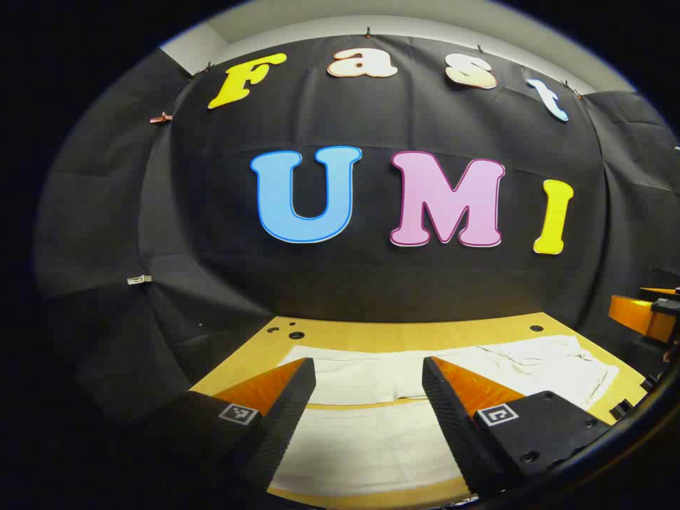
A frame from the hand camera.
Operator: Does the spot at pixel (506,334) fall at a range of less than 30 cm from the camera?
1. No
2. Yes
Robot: 1. No
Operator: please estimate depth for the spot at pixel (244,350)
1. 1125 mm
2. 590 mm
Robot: 2. 590 mm
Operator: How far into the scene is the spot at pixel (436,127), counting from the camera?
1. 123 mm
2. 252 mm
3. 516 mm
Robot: 3. 516 mm
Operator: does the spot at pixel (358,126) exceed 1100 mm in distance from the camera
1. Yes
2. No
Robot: 2. No
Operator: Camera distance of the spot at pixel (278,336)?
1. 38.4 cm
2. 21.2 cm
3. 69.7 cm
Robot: 3. 69.7 cm
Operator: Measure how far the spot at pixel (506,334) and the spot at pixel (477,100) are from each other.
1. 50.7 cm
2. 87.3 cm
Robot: 2. 87.3 cm
